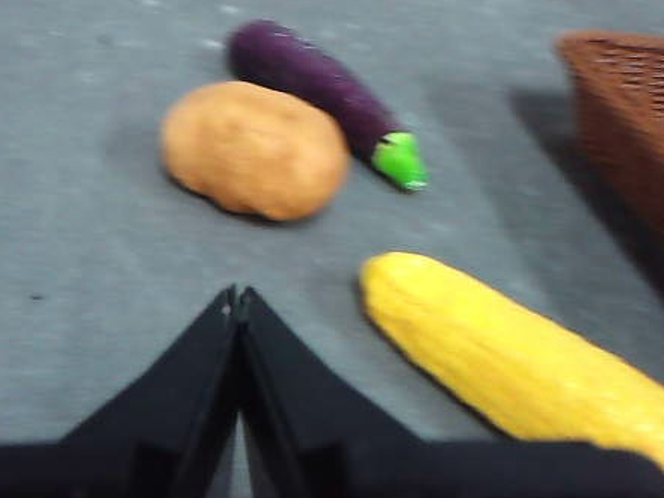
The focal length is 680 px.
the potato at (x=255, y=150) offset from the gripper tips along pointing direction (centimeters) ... 17.3
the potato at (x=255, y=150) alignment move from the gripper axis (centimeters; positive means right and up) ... (+0.8, -2.6)
